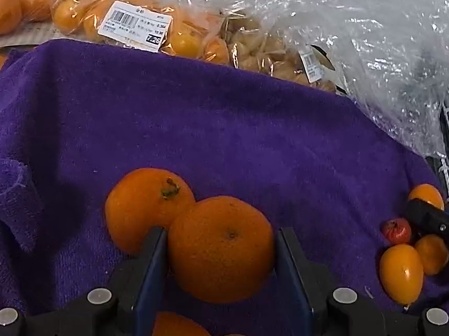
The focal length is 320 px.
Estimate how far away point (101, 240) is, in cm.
14.2
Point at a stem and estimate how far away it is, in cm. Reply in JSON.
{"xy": [170, 192], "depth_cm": 13.5}
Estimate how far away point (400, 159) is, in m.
0.276
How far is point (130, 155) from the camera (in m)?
0.184
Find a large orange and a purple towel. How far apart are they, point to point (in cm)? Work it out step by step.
Large orange: at (220, 248), depth ≈ 10.5 cm
Purple towel: at (175, 126), depth ≈ 21.5 cm
Difference in the image plane ≈ 5.9 cm
Depth difference = 21.5 − 10.5 = 11.0 cm
Total distance = √(difference in the image plane² + depth difference²) = √(5.9² + 11.0²) = 12.5 cm
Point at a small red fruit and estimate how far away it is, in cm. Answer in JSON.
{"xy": [397, 231], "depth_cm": 20.5}
